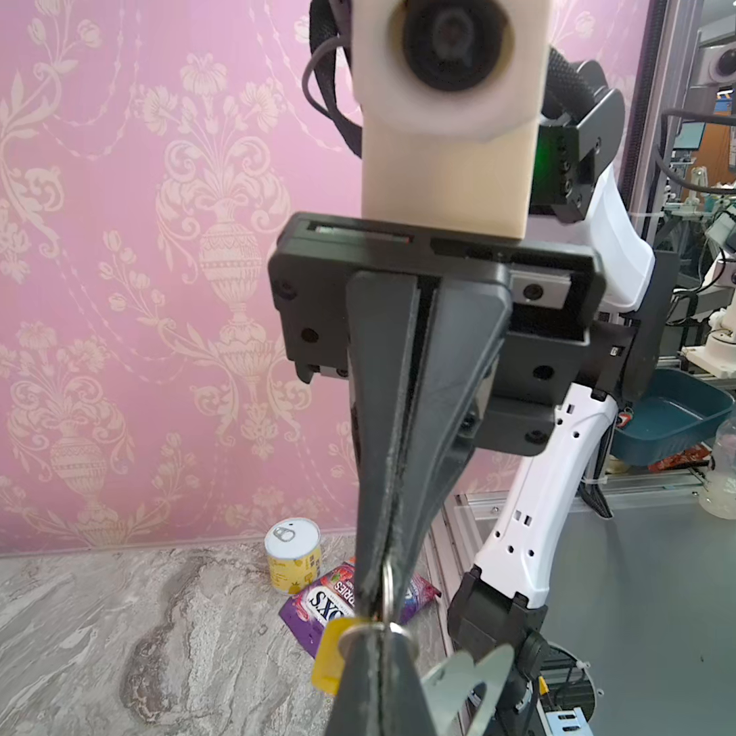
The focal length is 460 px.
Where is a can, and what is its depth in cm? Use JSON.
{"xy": [293, 550], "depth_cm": 60.1}
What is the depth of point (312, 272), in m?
0.14
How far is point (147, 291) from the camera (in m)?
0.61
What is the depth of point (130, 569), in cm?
66.0
